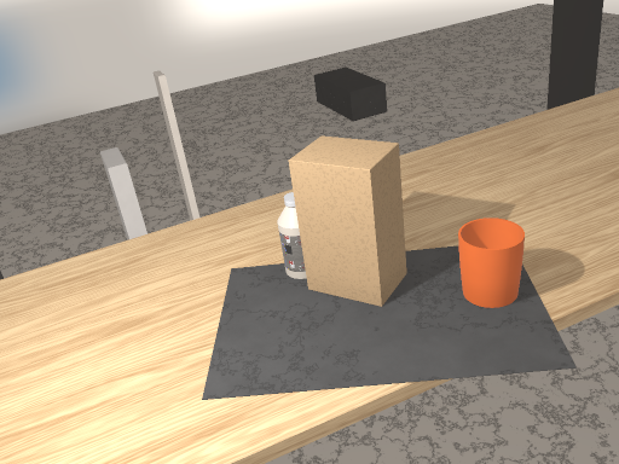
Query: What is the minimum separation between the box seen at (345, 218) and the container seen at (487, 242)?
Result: 9.7 cm
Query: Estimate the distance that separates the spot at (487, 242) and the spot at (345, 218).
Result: 24.4 cm
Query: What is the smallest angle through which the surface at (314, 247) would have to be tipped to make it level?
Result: 90 degrees
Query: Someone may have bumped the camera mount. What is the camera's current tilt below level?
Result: 29 degrees
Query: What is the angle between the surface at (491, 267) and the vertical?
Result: 2 degrees
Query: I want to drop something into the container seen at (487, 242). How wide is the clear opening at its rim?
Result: 9.0 cm
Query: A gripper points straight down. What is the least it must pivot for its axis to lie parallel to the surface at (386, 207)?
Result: 0 degrees
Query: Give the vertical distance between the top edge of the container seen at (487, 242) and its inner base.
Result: 10.5 cm
